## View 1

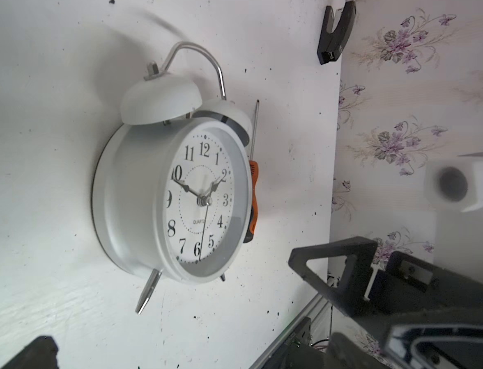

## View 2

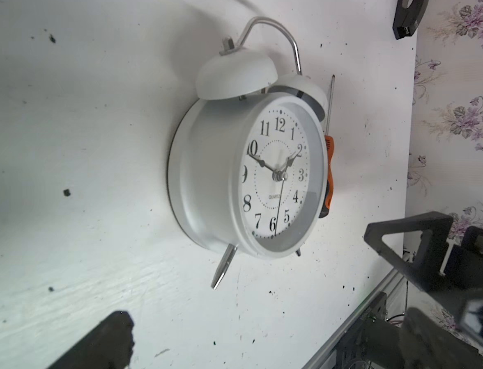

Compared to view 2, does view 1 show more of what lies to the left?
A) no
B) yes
A)
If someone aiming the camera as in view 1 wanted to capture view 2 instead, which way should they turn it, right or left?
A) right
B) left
B)
